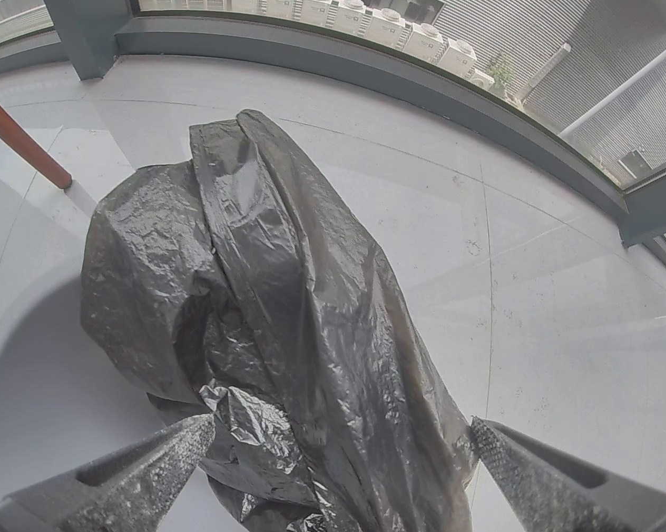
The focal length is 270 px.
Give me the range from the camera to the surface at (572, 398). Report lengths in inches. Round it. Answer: That's 16 in.
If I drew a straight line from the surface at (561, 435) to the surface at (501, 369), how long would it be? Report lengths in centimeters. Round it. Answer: Around 24 cm, point to point.
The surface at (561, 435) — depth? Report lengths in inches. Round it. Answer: It's roughly 15 in from the lens.
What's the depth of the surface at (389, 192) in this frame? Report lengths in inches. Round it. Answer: Around 17 in.
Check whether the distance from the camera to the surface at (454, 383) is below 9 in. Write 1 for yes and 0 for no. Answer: 0
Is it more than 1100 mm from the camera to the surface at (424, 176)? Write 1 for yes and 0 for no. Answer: 0
